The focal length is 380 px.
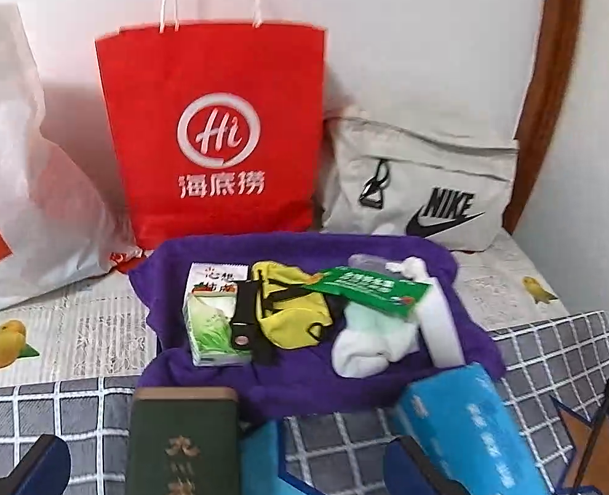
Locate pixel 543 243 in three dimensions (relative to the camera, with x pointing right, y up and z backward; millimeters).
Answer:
(517, 39, -699)

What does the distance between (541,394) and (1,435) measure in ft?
1.896

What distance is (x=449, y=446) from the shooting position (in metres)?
0.250

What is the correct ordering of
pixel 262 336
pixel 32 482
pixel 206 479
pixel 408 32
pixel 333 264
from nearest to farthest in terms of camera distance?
pixel 32 482 → pixel 206 479 → pixel 262 336 → pixel 333 264 → pixel 408 32

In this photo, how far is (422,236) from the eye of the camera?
503mm

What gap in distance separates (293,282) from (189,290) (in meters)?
0.113

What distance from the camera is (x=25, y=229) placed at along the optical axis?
28.7cm

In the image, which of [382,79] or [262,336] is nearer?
[262,336]

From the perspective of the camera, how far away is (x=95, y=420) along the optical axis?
0.254 meters

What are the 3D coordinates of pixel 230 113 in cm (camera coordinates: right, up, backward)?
(-6.9, 14.1, -37.2)

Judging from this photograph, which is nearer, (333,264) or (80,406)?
(80,406)

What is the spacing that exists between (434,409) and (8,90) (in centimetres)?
44.6

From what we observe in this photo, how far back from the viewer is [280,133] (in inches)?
15.76

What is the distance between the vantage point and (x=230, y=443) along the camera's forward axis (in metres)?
0.224

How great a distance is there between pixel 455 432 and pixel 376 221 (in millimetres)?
284

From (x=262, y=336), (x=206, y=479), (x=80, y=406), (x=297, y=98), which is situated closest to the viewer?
(x=206, y=479)

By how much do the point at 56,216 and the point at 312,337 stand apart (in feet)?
0.912

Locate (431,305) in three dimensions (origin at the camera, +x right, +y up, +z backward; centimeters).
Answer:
(11.7, -4.8, -33.0)

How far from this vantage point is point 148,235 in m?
0.440

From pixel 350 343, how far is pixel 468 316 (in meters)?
0.153

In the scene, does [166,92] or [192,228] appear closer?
[166,92]

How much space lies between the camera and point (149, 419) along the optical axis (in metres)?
0.223

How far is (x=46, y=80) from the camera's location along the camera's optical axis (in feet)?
1.253
